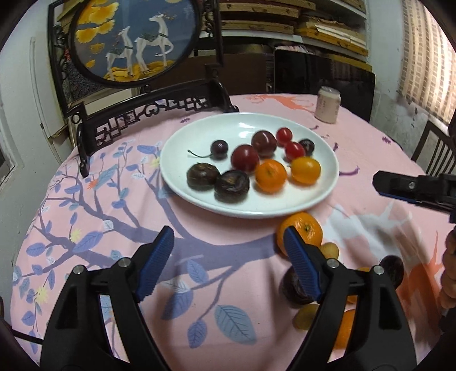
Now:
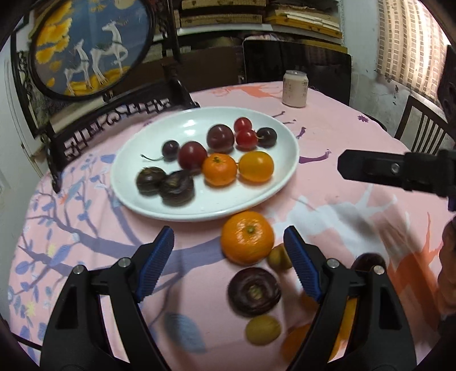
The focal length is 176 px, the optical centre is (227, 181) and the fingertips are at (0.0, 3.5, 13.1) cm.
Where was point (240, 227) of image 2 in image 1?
[298, 225]
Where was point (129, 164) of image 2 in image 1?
[176, 158]
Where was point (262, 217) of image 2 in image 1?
[314, 218]
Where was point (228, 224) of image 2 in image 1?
[287, 222]
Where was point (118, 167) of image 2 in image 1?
[166, 159]
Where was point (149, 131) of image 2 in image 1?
[194, 128]
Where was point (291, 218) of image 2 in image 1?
[330, 222]
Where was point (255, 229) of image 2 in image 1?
[310, 228]
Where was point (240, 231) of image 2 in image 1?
[298, 228]
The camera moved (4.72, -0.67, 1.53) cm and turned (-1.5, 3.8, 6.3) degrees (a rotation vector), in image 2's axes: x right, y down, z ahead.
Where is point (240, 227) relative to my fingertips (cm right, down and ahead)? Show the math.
Same point in image 1: (298, 225)
Lens distortion: too large to triangulate
Depth ≈ 13.2 cm
Right of the camera ≈ 1.0 cm
Down from the camera ≈ 3.6 cm
From the fingertips = (right, down, depth) - fingertips = (1.0, 3.6, 13.2) - (0.0, 3.5, 13.1) = (1.0, 0.1, 0.1) cm
Is that point where the fingertips would close? yes
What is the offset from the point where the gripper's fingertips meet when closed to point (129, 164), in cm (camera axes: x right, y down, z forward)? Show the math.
Same point in image 1: (176, 158)
Lens distortion: too large to triangulate
Depth ≈ 22.7 cm
Right of the camera ≈ -14.3 cm
Down from the camera ≈ -2.4 cm
From the fingertips = (right, down, depth) - fingertips = (-14.3, -2.4, 22.7) - (0.0, 3.5, 13.1) = (-14.3, -5.9, 9.6) cm
Is that point where the fingertips would close? no
